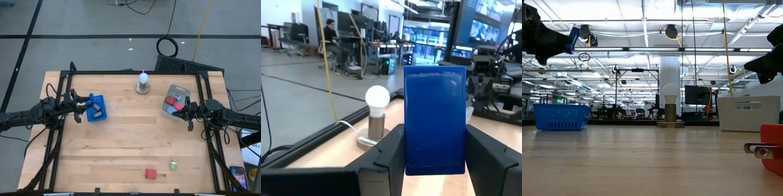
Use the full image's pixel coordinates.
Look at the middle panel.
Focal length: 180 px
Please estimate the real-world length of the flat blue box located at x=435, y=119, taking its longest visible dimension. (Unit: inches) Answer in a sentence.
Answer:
The true length of the flat blue box located at x=435, y=119, not its pixel size, is 2.4 in.
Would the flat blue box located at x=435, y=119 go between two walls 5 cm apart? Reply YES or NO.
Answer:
YES
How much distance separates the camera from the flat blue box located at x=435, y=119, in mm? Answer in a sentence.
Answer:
The distance between the lens and the flat blue box located at x=435, y=119 is 97 mm.
